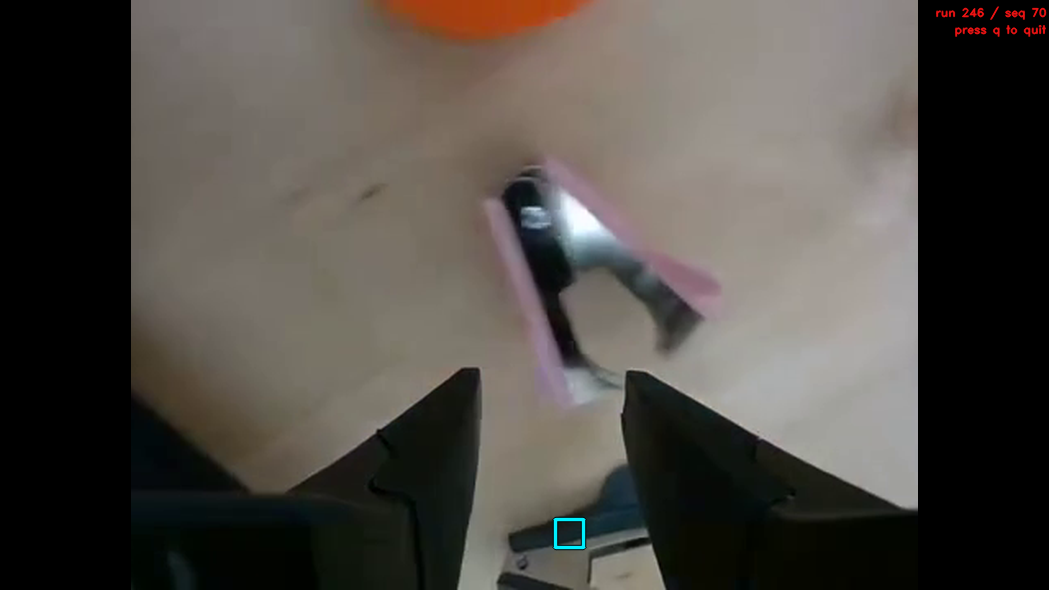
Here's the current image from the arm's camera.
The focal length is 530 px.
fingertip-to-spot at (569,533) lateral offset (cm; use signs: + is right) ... 1.3
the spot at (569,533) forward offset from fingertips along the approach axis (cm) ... 4.1
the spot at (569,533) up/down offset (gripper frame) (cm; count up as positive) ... -7.7
